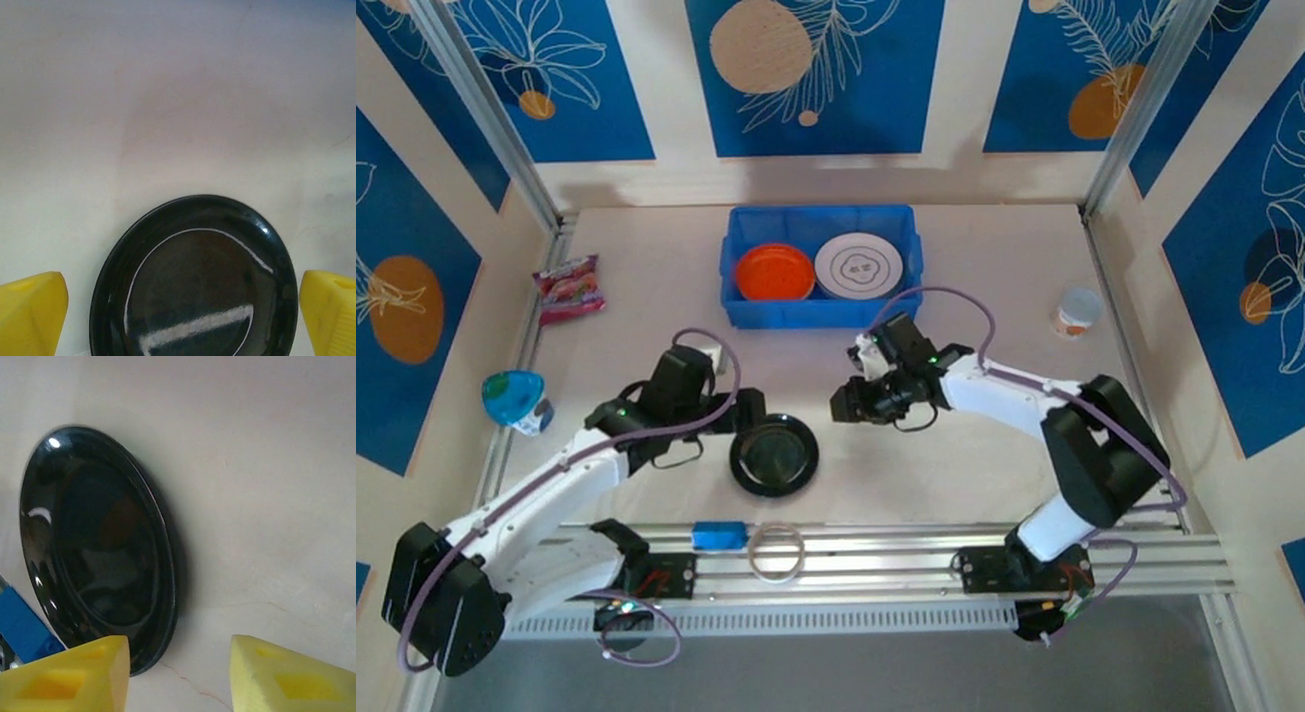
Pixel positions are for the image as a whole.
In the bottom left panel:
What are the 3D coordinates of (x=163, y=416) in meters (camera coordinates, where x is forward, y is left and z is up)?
(0.161, 0.007, 0.056)

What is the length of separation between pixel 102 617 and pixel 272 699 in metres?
0.164

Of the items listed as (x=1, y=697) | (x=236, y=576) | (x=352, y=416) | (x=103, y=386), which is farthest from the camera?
(x=103, y=386)

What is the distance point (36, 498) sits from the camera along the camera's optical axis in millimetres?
222

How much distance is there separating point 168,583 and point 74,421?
0.394ft

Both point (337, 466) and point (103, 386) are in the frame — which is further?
point (103, 386)

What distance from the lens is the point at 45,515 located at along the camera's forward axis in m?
0.225

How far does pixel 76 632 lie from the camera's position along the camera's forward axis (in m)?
0.225

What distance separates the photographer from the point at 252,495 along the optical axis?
0.139m

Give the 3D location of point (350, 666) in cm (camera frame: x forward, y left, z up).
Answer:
(12.6, -6.4, -4.9)

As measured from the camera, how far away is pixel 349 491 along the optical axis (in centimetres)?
11.5

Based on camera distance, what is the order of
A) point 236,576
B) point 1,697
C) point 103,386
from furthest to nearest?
point 103,386 → point 236,576 → point 1,697

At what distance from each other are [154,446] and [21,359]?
14.1 cm

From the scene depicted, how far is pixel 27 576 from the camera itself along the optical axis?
0.293 m

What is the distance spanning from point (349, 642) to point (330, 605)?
1.5 centimetres

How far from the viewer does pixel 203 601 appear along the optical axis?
6.54 inches

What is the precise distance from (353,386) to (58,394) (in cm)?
17.4

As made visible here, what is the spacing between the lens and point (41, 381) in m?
0.222

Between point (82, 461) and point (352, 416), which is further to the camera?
point (82, 461)

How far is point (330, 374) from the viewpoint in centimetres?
11.2

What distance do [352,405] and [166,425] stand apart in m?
0.081

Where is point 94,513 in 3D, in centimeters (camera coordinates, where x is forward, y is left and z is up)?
(19.7, 4.9, 1.2)

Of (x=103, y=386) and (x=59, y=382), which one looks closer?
(x=103, y=386)
